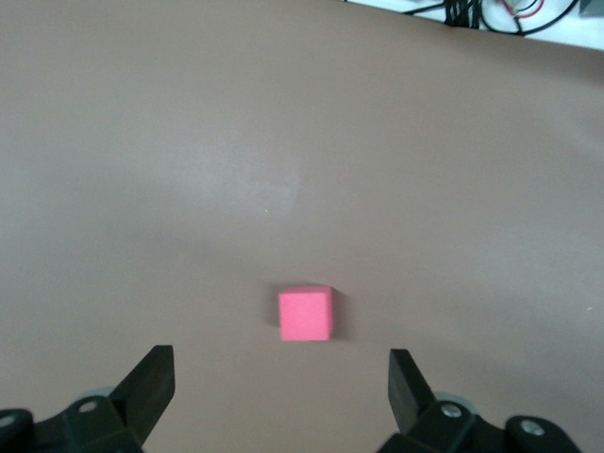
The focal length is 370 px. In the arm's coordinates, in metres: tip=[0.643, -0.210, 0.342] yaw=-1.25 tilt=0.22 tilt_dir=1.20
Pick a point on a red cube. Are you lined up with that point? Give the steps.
Red cube: pixel (307, 314)
Spot straight below the gripper: (340, 286)
Offset right in the image ≈ -0.038 m
Offset up in the image ≈ -0.028 m
Image right, in the arm's axes = (cos(yaw), sin(yaw)) = (cos(-1.25), sin(-1.25)) = (0.315, -0.949)
Image up, in the arm's axes = (-sin(yaw), cos(yaw)) = (0.949, 0.315)
Move = offset right · image right + offset up · image up = -0.038 · (0.315, -0.949) + (-0.028) · (0.949, 0.315) = (-0.039, 0.027) m
New position = tip + move = (0.643, -0.210) + (-0.039, 0.027) = (0.604, -0.183) m
Distance to move = √((-0.039)² + 0.027²) = 0.047 m
Lined up (within 0.02 m)? 0.047 ≥ 0.02, so no
